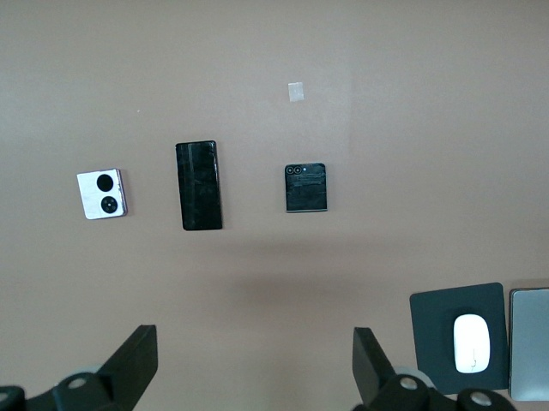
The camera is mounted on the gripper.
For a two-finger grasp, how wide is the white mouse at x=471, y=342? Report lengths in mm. Something like 59 mm.
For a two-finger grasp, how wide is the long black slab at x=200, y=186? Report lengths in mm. Something like 72 mm.
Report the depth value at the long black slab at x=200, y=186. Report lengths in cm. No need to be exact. I'd say 59 cm.
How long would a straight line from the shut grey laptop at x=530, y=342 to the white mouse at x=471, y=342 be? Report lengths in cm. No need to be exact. Around 11 cm, point to point.
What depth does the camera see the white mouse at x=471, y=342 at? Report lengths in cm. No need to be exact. That's 58 cm.
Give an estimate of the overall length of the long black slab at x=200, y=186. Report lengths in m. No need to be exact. Somewhere around 0.15 m.
